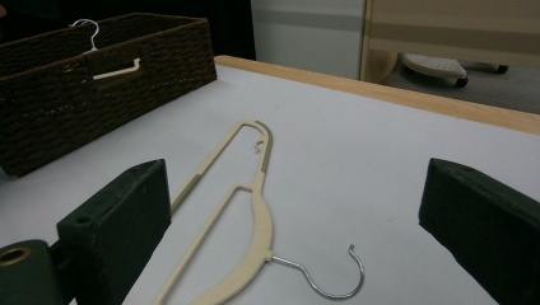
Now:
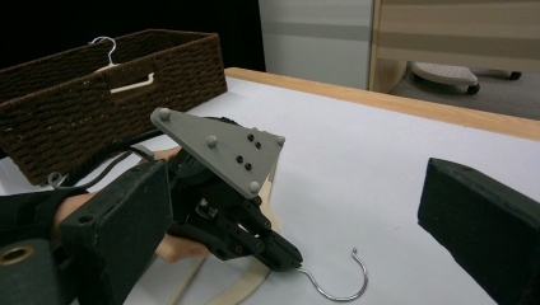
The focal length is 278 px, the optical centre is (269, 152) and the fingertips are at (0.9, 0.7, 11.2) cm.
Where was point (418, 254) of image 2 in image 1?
[413, 249]
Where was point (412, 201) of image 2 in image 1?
[407, 193]
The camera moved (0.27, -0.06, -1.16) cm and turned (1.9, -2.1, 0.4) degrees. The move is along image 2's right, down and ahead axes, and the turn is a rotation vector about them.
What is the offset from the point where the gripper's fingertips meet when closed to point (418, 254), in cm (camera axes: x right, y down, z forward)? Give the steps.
Match in image 1: (413, 249)
Lens distortion: small
With the camera's turn undone = (413, 249) rotated by (-1.9, 2.1, -0.4) degrees = (429, 260)
Parallax in x = 429 - 418 = 11 px
Pixels from centre = 429 - 269 = 160 px
Depth = (focal length × move right - pixels from centre × move ahead) / parallax = (278 × 0.27 - 160 × (-1.16)) / 11 = (75.06 - (-185.6)) / 11 = 260.66 / 11 = 23.7 cm
Right of the camera ≈ 12.8 cm
Down from the camera ≈ 8.9 cm
Offset = (right, down, depth) - fingertips = (12.8, 8.9, 23.7) - (0.9, 0.7, 11.2) = (11.9, 8.2, 12.5) cm
Between the fingers? no
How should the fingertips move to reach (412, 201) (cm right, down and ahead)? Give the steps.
Match in image 1: (407, 193)
Lens distortion: small
With the camera's turn undone = (407, 193) rotated by (-1.9, 2.1, -0.4) degrees = (421, 202)
Parallax in x = 421 - 412 = 9 px, too small to triangulate
Depth ≈ 29.2 cm
Right of the camera = (x - centre x) × depth / focal length = (412 - 269) × 29.2 / 278 = 15.0 cm
Down from the camera = (y - centre y) × depth / focal length = (201 - 152) × 29.2 / 278 = 5.1 cm
Offset = (right, down, depth) - fingertips = (15.0, 5.1, 29.2) - (0.9, 0.7, 11.2) = (14.1, 4.4, 18.0) cm
Between the fingers? no
